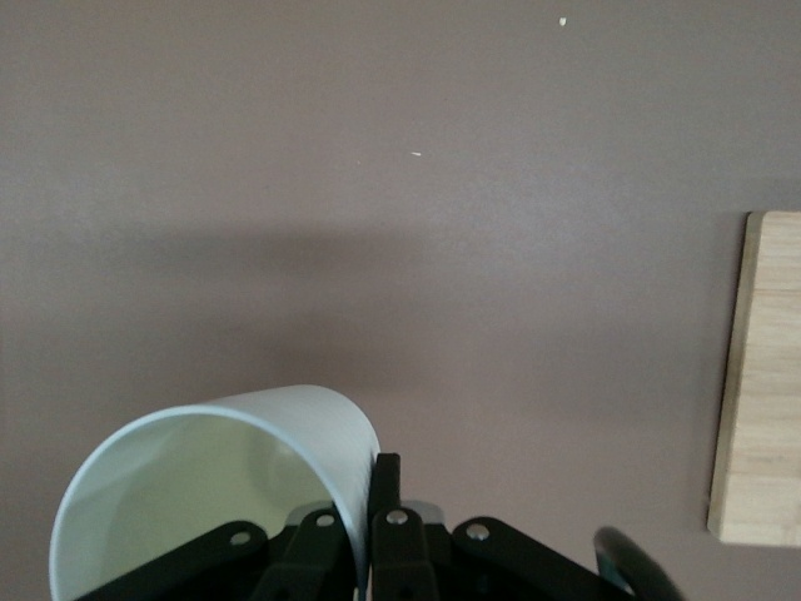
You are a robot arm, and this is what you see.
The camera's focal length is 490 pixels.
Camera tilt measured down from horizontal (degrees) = 82
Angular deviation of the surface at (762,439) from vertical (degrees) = 89
